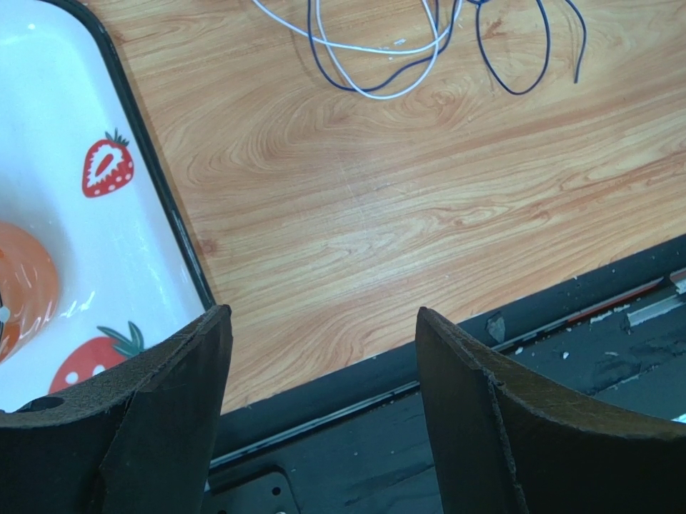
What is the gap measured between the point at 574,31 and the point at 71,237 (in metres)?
0.395

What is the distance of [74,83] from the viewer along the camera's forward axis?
0.906 feet

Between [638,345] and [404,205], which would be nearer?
[404,205]

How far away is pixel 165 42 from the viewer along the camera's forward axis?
0.292 metres

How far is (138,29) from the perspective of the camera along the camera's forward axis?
28.8 cm

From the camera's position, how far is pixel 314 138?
0.321 m

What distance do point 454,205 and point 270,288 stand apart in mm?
150

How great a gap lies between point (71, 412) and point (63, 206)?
26.1 cm

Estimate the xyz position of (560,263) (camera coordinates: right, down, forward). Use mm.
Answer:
(175, 6, 380)

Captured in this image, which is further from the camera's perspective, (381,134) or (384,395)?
(384,395)

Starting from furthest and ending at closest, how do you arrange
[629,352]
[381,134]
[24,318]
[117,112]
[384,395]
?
[629,352] → [384,395] → [381,134] → [117,112] → [24,318]

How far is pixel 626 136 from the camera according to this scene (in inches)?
15.15

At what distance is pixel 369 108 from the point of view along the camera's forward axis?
32.9cm

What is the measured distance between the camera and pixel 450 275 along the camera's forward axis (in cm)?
35.6

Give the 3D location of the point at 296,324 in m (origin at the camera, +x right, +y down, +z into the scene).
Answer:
(-0.033, 0.048, 0.330)

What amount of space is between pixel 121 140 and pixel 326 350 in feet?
0.643

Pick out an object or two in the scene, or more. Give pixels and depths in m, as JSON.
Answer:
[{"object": "white strawberry-print tray", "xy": [23, 118], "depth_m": 0.271}, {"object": "black base rail", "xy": [614, 353], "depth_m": 0.397}]

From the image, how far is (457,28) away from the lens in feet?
1.118
